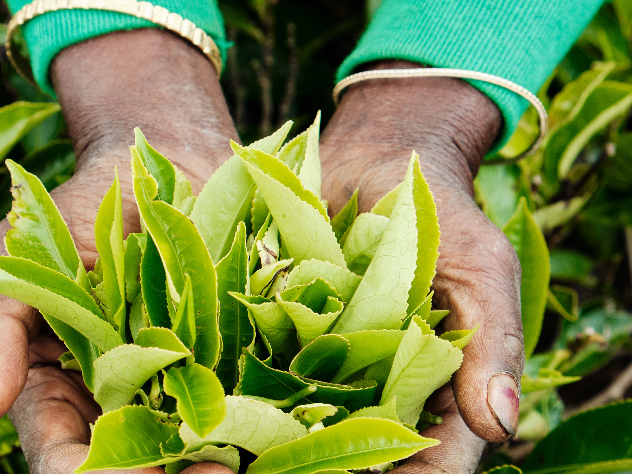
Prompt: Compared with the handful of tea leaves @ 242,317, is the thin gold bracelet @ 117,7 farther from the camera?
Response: Yes.

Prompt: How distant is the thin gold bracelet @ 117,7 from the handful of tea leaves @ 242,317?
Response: 6.1 inches.

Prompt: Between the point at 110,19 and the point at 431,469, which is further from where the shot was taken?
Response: The point at 110,19.

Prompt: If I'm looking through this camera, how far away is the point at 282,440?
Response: 11.4 inches.

